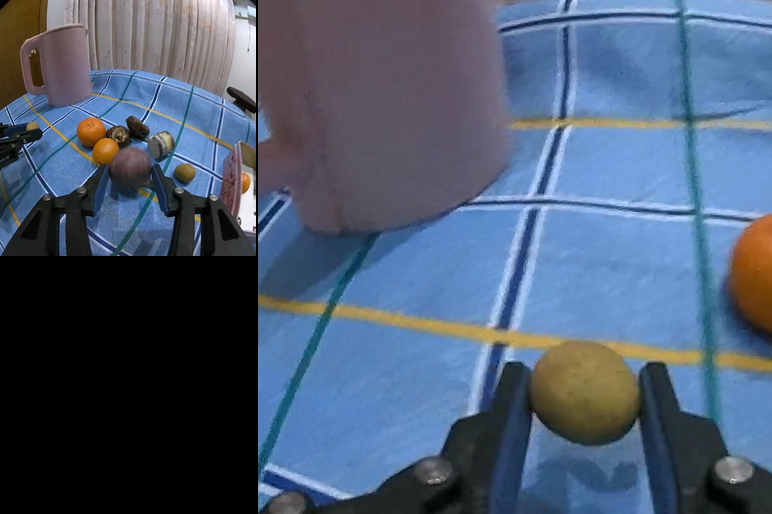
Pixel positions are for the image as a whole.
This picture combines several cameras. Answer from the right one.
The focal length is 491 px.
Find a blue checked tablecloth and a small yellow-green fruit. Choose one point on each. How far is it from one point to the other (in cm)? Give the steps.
Blue checked tablecloth: pixel (439, 283), depth ≈ 19.8 cm
Small yellow-green fruit: pixel (583, 391), depth ≈ 10.5 cm
Offset across the image ≈ 6.3 cm
Depth offset = 19.8 - 10.5 = 9.3 cm
Distance = √(offset across the image² + depth offset²) = √(6.3² + 9.3²) = 11.2 cm
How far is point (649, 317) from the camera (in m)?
0.182
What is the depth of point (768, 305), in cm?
16.1
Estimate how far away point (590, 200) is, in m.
0.233
